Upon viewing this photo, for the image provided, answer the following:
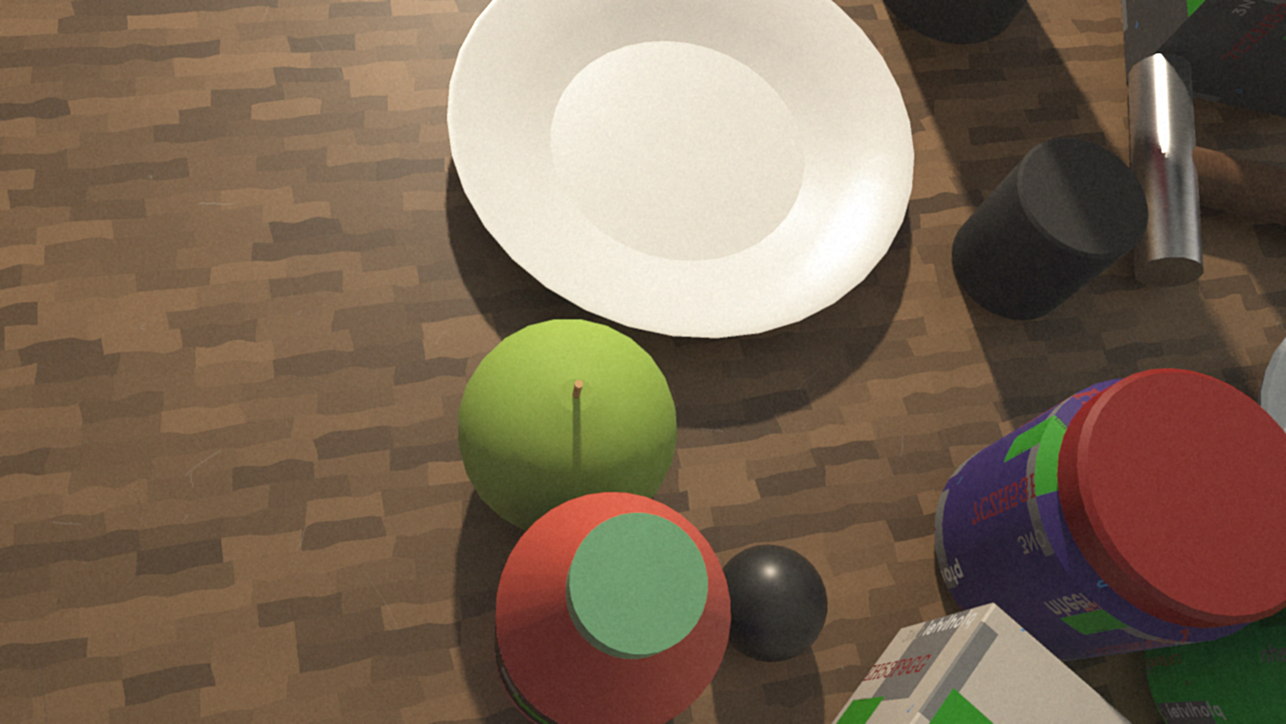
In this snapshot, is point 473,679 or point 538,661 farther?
point 473,679

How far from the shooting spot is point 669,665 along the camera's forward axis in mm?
225

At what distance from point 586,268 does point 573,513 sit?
152 millimetres

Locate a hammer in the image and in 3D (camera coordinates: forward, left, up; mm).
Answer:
[1186, 175], at (425, -240, 82)

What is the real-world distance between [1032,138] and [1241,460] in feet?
0.695

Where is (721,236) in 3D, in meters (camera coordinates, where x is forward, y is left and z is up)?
(0.405, -0.033, 0.053)

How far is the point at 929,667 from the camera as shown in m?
0.298

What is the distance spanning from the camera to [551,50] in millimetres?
420

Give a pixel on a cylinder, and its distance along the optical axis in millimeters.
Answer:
(1049, 229), 362 millimeters

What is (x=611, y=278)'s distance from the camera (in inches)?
14.94

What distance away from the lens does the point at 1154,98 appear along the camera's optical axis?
0.444 meters

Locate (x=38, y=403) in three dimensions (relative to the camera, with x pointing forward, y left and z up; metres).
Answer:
(0.344, 0.216, -0.015)

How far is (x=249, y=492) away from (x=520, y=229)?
139mm

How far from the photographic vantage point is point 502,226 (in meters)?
0.372

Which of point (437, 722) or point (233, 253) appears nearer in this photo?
point (437, 722)

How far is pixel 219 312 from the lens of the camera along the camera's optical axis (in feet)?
1.200

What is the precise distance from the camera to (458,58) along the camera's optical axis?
0.396 metres

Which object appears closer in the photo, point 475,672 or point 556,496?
point 556,496

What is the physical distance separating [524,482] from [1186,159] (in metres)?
0.332
